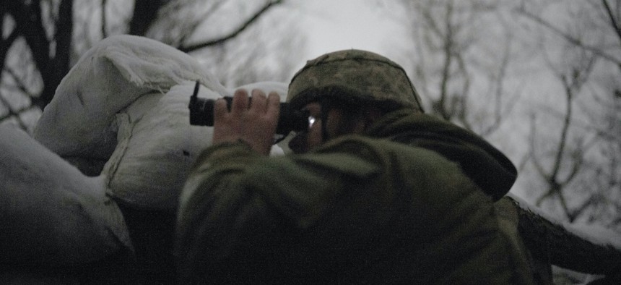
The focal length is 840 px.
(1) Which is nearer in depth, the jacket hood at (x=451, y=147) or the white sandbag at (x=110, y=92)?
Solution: the jacket hood
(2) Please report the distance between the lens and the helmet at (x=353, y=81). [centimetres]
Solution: ~182.3 cm
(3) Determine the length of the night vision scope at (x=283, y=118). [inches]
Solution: ~9.1 in
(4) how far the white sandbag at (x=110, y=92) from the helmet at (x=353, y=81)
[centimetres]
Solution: ~54.4 cm
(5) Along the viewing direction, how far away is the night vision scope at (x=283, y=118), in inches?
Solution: ~63.4 in
